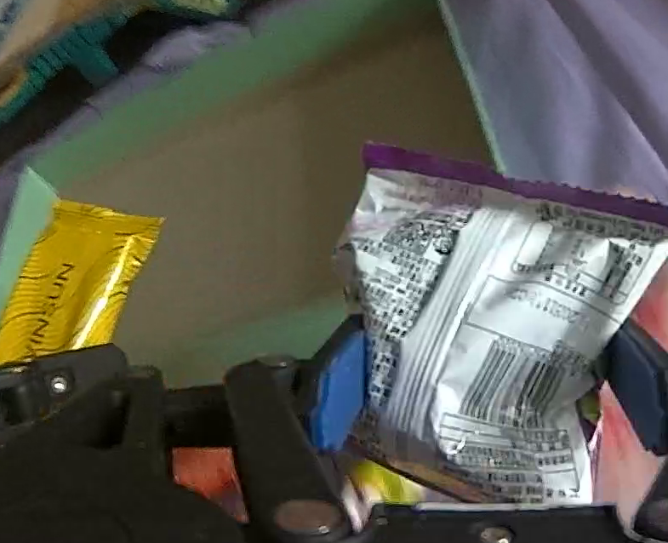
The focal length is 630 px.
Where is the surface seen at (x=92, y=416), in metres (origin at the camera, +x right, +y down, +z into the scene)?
(-0.037, 0.022, 0.089)

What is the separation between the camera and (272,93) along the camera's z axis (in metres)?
0.468

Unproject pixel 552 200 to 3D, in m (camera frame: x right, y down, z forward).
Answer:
(0.051, -0.016, 0.141)

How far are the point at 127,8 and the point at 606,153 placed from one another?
50.6cm

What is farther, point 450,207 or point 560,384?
point 450,207

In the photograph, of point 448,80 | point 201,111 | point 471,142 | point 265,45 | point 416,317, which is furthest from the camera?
point 201,111

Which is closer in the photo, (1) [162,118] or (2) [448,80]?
(2) [448,80]

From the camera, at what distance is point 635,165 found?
299 millimetres

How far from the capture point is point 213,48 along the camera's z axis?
0.565m

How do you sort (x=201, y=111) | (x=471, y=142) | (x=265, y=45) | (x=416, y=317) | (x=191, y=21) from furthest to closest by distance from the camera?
(x=191, y=21)
(x=201, y=111)
(x=265, y=45)
(x=471, y=142)
(x=416, y=317)

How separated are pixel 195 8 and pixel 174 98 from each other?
160 mm

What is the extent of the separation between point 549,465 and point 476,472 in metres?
0.015

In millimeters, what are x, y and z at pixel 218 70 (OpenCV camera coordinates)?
(-91, -146, 453)

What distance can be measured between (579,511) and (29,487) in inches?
2.38

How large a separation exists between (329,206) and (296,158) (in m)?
0.057

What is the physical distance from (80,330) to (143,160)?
30.8 centimetres

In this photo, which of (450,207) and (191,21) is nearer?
(450,207)

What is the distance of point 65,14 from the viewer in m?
0.572

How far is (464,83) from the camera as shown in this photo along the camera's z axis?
15.16 inches

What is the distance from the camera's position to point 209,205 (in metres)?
0.445

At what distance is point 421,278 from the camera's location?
5.60 inches

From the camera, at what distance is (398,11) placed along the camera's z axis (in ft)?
1.362

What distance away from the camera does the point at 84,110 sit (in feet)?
2.064
